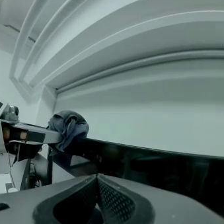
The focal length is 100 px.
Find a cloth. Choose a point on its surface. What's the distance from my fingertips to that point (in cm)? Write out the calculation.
Where the fingertips would meet: pixel (92, 172), depth ≈ 10.7 cm
Cloth: pixel (70, 127), depth ≈ 22.4 cm
Forward = object depth − fingertip depth = 22.4 − 10.7 = 11.7 cm
Right of the fingertips ≈ -5.8 cm
Down from the fingertips ≈ -4.8 cm
Straight-line distance = √(forward² + right² + down²) = √(11.7² + (-5.8)² + (-4.8)²) = 13.9 cm
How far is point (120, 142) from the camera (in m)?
0.61
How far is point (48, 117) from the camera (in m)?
1.27
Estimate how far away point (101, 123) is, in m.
0.74
